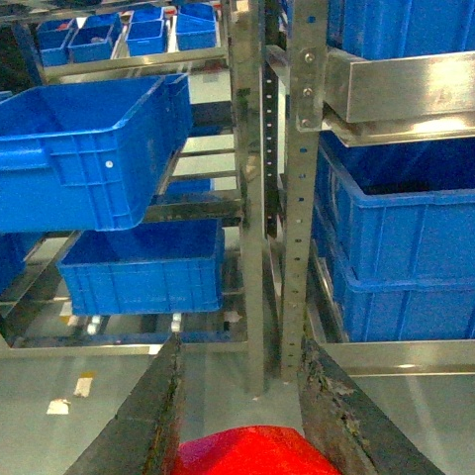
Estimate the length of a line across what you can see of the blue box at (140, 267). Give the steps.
True span ≈ 41.4 cm
Opposite edges: (59, 270), (220, 265)
Span in the image = √((220 - 59)² + (270 - 265)²) = 161 px
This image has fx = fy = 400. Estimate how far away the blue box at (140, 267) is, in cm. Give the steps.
Distance = focal length × true span / span in the image = 400 × 41.4 / 161 = 102.9 cm
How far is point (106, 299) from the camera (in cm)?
107.0
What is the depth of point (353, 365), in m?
0.840
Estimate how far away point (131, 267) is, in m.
1.005
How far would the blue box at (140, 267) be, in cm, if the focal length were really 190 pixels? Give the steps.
Distance = focal length × true span / span in the image = 190 × 41.4 / 161 = 48.9 cm
